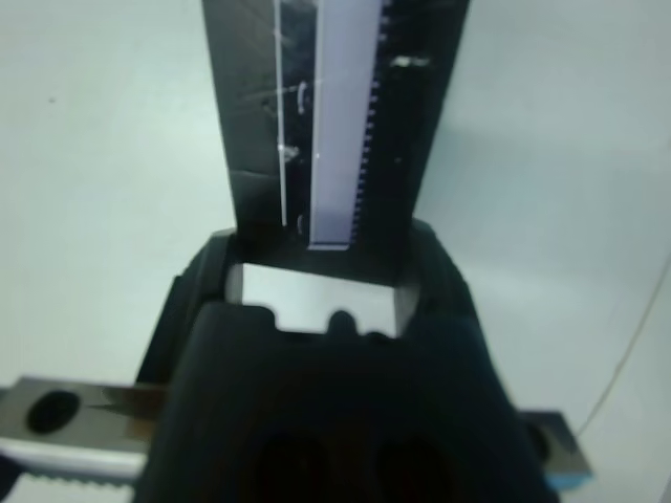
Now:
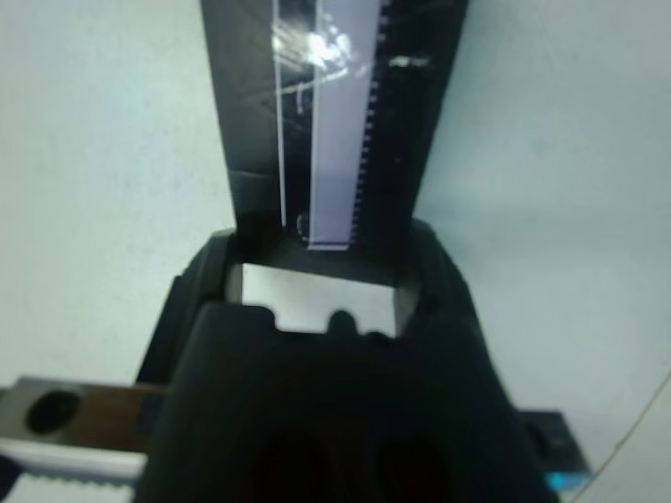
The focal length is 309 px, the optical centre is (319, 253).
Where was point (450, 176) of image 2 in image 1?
[479, 117]
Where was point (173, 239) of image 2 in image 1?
hidden
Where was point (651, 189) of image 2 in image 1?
[626, 140]
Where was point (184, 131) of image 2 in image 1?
hidden
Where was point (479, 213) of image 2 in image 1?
[500, 146]
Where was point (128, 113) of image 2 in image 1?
hidden
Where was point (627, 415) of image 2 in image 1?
[628, 336]
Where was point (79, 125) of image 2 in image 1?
hidden
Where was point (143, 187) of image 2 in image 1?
hidden
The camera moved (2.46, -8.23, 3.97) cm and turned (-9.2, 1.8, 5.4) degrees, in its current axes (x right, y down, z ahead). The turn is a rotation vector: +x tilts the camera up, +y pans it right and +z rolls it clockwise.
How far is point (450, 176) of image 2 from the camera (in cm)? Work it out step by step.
Same point in image 1: (479, 117)
Lens distortion: small
Without the rotation = (479, 117) rotated by (9.2, -1.8, -5.4) degrees = (464, 40)
Shift in y = 40 - 176 = -136 px
Pixels from centre = 40 - 253 = -213 px
Depth = (focal length × move down - pixels from centre × move ahead) / shift = (309 × (-8.23) - (-213) × 3.97) / (-136) = (-2543.07 - (-845.61)) / (-136) = -1697.46 / (-136) = 12.5 cm
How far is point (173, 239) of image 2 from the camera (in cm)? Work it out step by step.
Same point in image 1: hidden, so can't triangulate
Depth ≈ 13.9 cm
